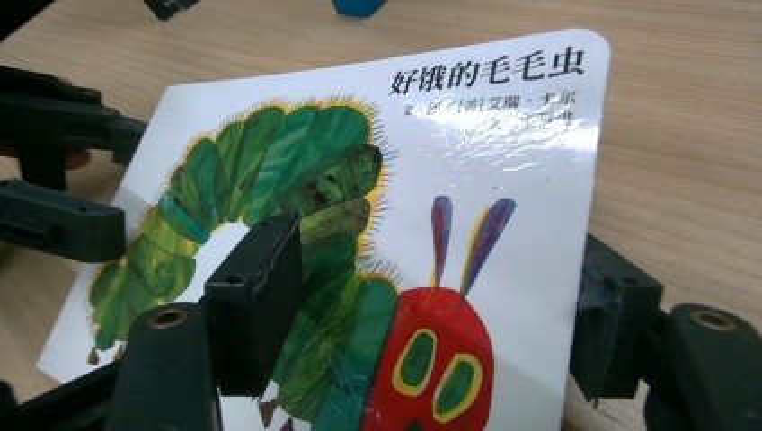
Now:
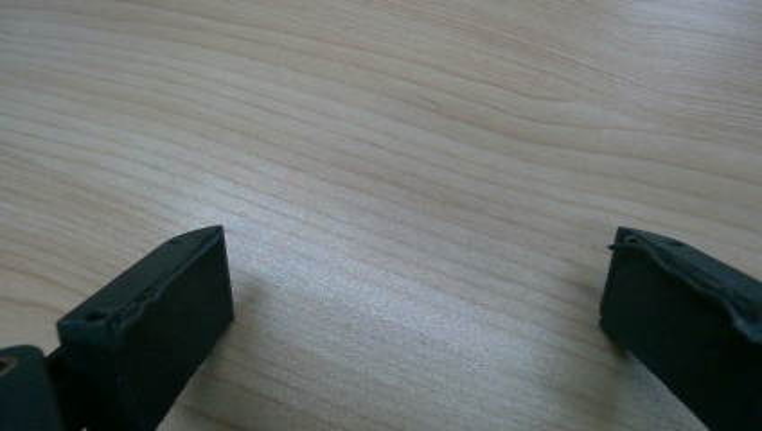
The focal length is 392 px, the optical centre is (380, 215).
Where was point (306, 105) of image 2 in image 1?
[654, 224]
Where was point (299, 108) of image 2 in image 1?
[647, 228]
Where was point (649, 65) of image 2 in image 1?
out of view
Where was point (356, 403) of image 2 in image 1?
out of view
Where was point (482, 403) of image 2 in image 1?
out of view
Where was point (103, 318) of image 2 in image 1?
on the gripper
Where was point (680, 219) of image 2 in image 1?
out of view
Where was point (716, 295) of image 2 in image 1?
on the gripper
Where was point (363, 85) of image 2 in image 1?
[718, 202]
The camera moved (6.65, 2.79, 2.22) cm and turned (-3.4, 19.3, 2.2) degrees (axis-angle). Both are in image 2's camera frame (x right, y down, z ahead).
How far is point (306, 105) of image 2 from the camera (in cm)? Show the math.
Match in image 1: (654, 224)
Lens distortion: small
With the camera's turn undone = (654, 224) rotated by (3.4, -19.3, -2.2) degrees = (490, 194)
Parallax in x = 490 − 306 = 184 px
Pixels from centre = 490 − 380 = 110 px
Depth = (focal length × move right − pixels from centre × move ahead) ÷ parallax = (392 × 6.65 − 110 × 2.22) ÷ 184 = (2606.8 − 244.2) ÷ 184 = 2362.6 ÷ 184 = 12.8 cm
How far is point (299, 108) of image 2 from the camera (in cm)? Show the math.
Match in image 1: (647, 228)
Lens distortion: small
With the camera's turn undone = (647, 228) rotated by (3.4, -19.3, -2.2) degrees = (485, 198)
Parallax in x = 485 − 299 = 186 px
Pixels from centre = 485 − 380 = 105 px
Depth = (focal length × move right − pixels from centre × move ahead) ÷ parallax = (392 × 6.65 − 105 × 2.22) ÷ 186 = (2606.8 − 233.1) ÷ 186 = 2373.7 ÷ 186 = 12.8 cm
